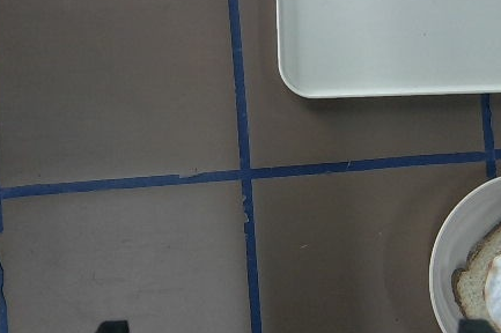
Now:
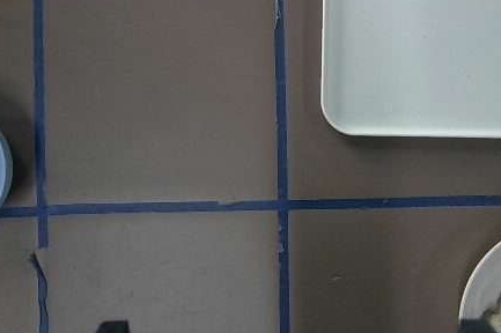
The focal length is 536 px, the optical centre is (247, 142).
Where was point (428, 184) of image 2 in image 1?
[391, 145]
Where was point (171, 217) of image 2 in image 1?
[131, 193]
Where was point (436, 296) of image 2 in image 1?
[406, 258]
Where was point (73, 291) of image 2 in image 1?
[31, 277]
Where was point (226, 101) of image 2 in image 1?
[182, 70]
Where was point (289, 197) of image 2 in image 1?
[252, 165]
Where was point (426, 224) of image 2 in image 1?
[391, 186]
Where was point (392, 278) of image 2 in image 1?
[361, 242]
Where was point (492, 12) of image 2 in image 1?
out of view
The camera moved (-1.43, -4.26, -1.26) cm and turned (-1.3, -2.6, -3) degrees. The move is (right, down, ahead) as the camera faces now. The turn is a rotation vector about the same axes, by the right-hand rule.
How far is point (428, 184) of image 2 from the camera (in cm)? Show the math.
Match in image 1: (391, 145)
Lens distortion: small
With the camera's turn undone = (391, 145) rotated by (1.3, 2.6, 3) degrees = (417, 141)
Shift in y = 141 − 184 = -43 px
Pixels from centre = 141 − 142 = -1 px
Depth = (focal length × move down − pixels from centre × move ahead) / shift = (536 × (-4.26) − (-1) × (-1.26)) / (-43) = (-2283.36 − 1.26) / (-43) = -2284.62 / (-43) = 53.1 cm
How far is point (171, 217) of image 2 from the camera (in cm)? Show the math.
Match in image 1: (131, 193)
Lens distortion: small
With the camera's turn undone = (131, 193) rotated by (1.3, 2.6, 3) degrees = (154, 175)
Shift in y = 175 − 217 = -42 px
Pixels from centre = 175 − 142 = 33 px
Depth = (focal length × move down − pixels from centre × move ahead) / shift = (536 × (-4.26) − 33 × (-1.26)) / (-42) = (-2283.36 − (-41.58)) / (-42) = -2241.78 / (-42) = 53.4 cm
